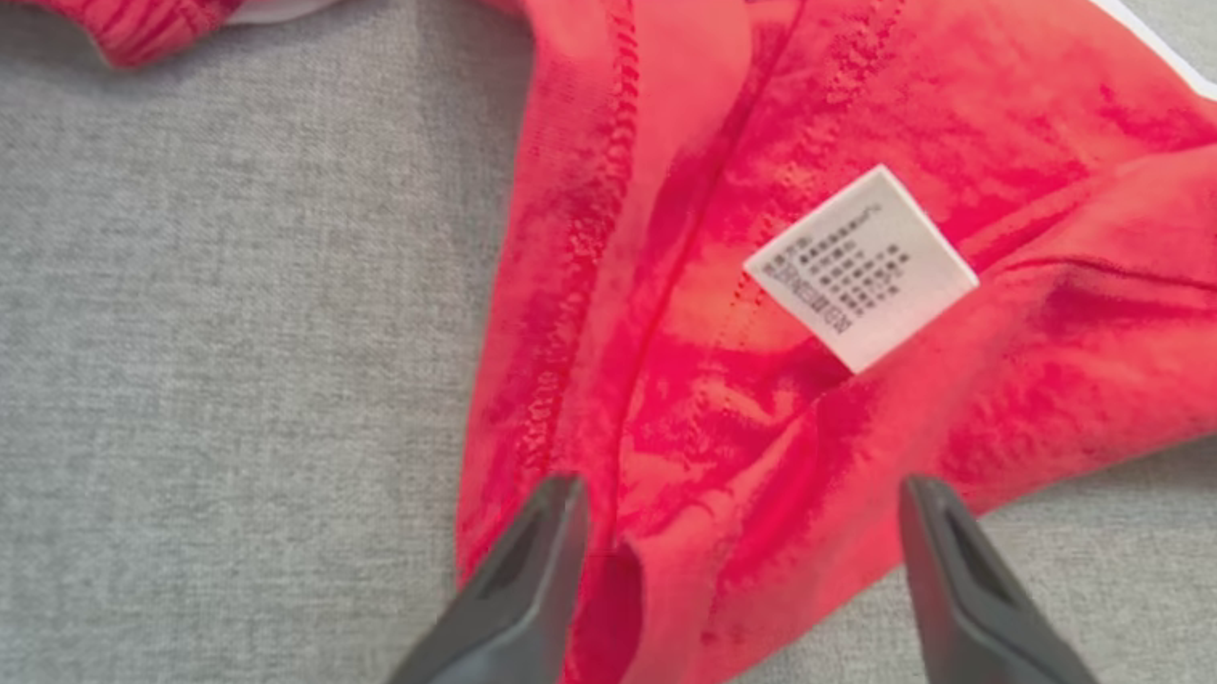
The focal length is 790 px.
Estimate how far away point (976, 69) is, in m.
0.157
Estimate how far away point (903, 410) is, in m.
0.127
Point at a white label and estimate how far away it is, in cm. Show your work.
Position in the image: (866, 272)
Edge pixels: (800, 319), (930, 220)
Apparent size = √((930 - 800)² + (319 - 220)²) = 163 px
Physical size ≈ 2.5 cm
Distance from the camera = focal length × physical size / apparent size = 790 × 2.5 / 163 = 12.1 cm
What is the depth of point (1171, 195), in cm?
13.9
